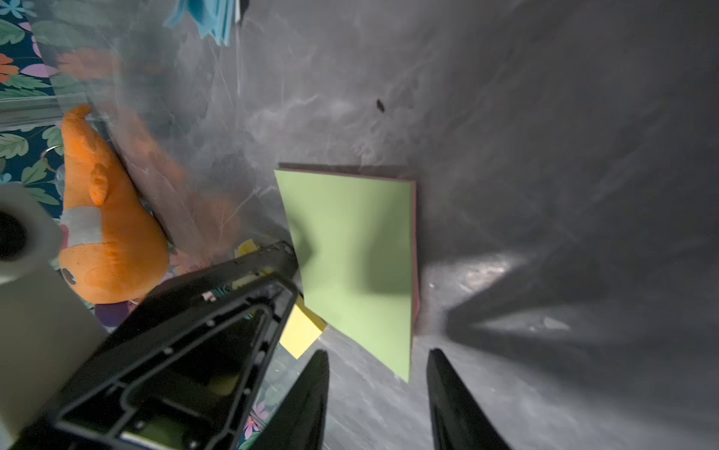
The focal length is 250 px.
please estimate depth for point column 334, row 217
Use centimetres. -> 10.9 cm.
How far is point column 292, row 98 from where the picture was taken (centimetres)? -> 9.9 cm.
How far is point column 403, row 170 from where the picture was taken (centimetres)? -> 8.2 cm.
